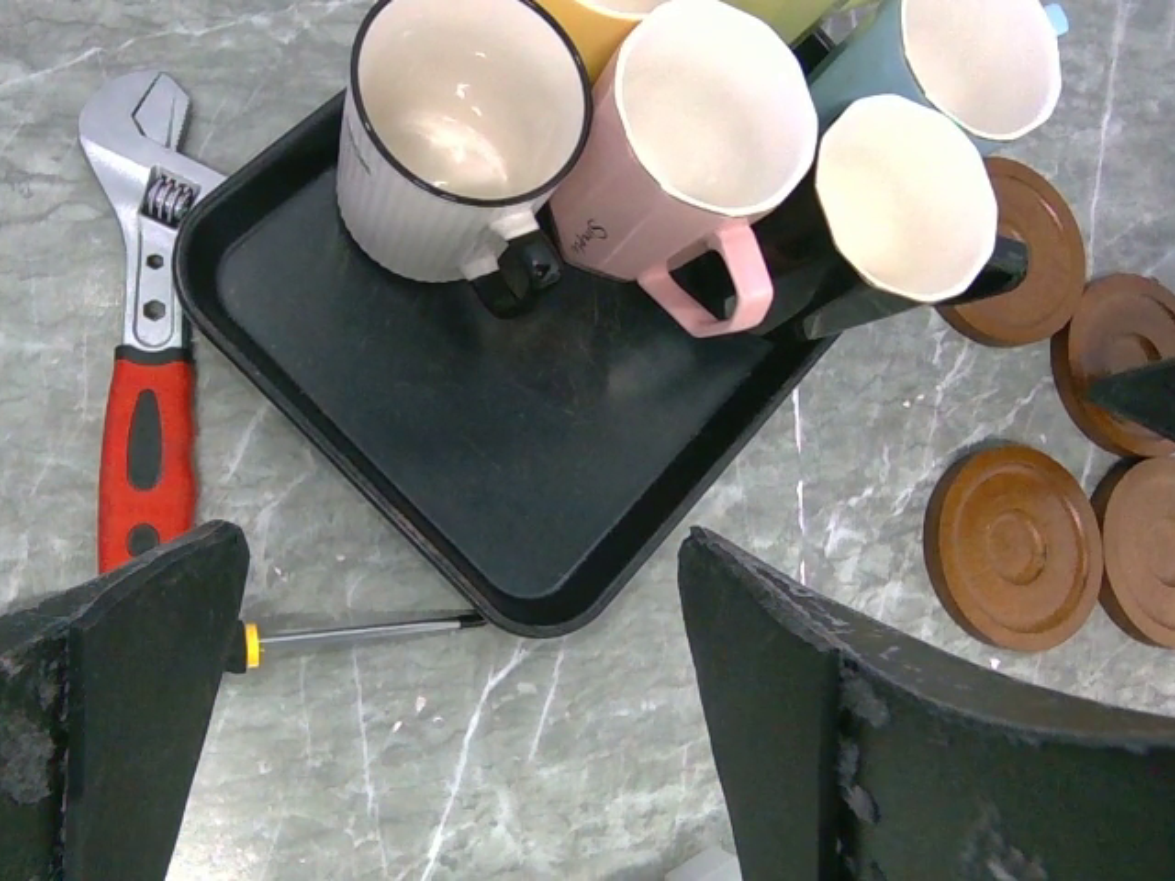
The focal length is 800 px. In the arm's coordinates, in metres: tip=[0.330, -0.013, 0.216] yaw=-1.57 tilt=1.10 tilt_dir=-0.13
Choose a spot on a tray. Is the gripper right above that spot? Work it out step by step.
Tray: at (538, 432)
Where the gripper would land: (355, 571)
Gap right in the picture ≈ 0.081 m
Gap up in the picture ≈ 0.066 m
Picture right, in the arm's axes = (cos(yaw), sin(yaw)) = (cos(-1.57), sin(-1.57)) = (0.001, -1.000)
Picture up, in the arm's axes = (-sin(yaw), cos(yaw)) = (1.000, 0.001)
Move = gap right * picture right + gap up * picture up = 0.081 * (0.001, -1.000) + 0.066 * (1.000, 0.001) = (0.066, -0.081) m
New position = tip + move = (0.330, -0.013) + (0.066, -0.081) = (0.396, -0.094) m
Distance to move = sqrt(0.066^2 + (-0.081)^2) = 0.104 m
Lined up (within 0.02 m)? 0.104 >= 0.02, so no
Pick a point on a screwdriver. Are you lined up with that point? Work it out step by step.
Screwdriver: at (338, 637)
Where the gripper would land: (355, 571)
Gap right in the picture ≈ -0.006 m
Gap up in the picture ≈ -0.028 m
Picture right, in the arm's axes = (cos(yaw), sin(yaw)) = (cos(-1.57), sin(-1.57)) = (0.001, -1.000)
Picture up, in the arm's axes = (-sin(yaw), cos(yaw)) = (1.000, 0.001)
Move = gap right * picture right + gap up * picture up = -0.006 * (0.001, -1.000) + (-0.028) * (1.000, 0.001) = (-0.028, 0.006) m
New position = tip + move = (0.330, -0.013) + (-0.028, 0.006) = (0.302, -0.007) m
Distance to move = sqrt((-0.028)^2 + 0.006^2) = 0.029 m
Lined up (within 0.02 m)? 0.029 >= 0.02, so no
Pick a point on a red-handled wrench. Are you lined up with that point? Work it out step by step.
Red-handled wrench: at (153, 182)
Where the gripper would land: (355, 571)
Gap right in the picture ≈ -0.094 m
Gap up in the picture ≈ 0.157 m
Picture right, in the arm's axes = (cos(yaw), sin(yaw)) = (cos(-1.57), sin(-1.57)) = (0.001, -1.000)
Picture up, in the arm's axes = (-sin(yaw), cos(yaw)) = (1.000, 0.001)
Move = gap right * picture right + gap up * picture up = -0.094 * (0.001, -1.000) + 0.157 * (1.000, 0.001) = (0.157, 0.094) m
New position = tip + move = (0.330, -0.013) + (0.157, 0.094) = (0.487, 0.081) m
Distance to move = sqrt(0.157^2 + 0.094^2) = 0.183 m
Lined up (within 0.02 m)? 0.183 >= 0.02, so no
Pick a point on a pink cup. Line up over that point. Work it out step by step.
Pink cup: at (700, 151)
Where the gripper would land: (355, 571)
Gap right in the picture ≈ 0.113 m
Gap up in the picture ≈ 0.157 m
Picture right, in the arm's axes = (cos(yaw), sin(yaw)) = (cos(-1.57), sin(-1.57)) = (0.001, -1.000)
Picture up, in the arm's axes = (-sin(yaw), cos(yaw)) = (1.000, 0.001)
Move = gap right * picture right + gap up * picture up = 0.113 * (0.001, -1.000) + 0.157 * (1.000, 0.001) = (0.157, -0.113) m
New position = tip + move = (0.330, -0.013) + (0.157, -0.113) = (0.487, -0.126) m
Distance to move = sqrt(0.157^2 + (-0.113)^2) = 0.193 m
Already lined up (within 0.02 m)? 0.193 >= 0.02, so no
